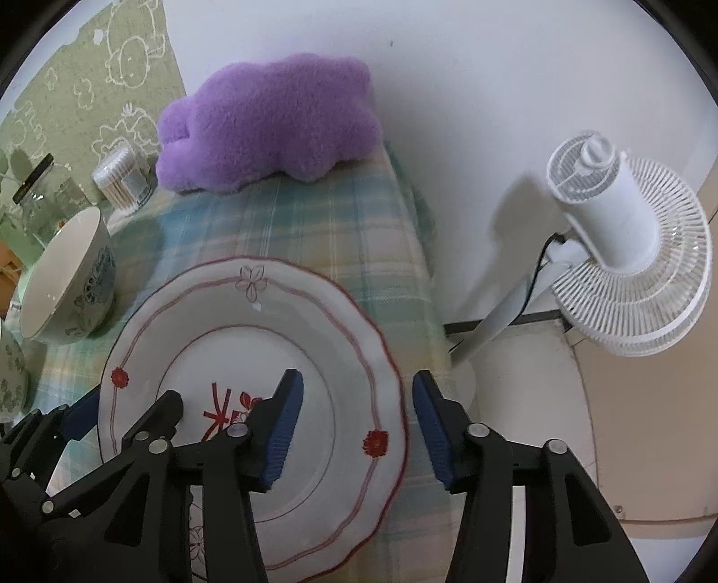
how far between pixel x=163, y=262 and pixel x=421, y=159
[millimeters]
=> about 327mm
How far away from the viewer does pixel x=281, y=414 sit? [millimeters]
=> about 88mm
For this image, determine the depth of pixel x=460, y=289. [millimeters]
=> about 641mm
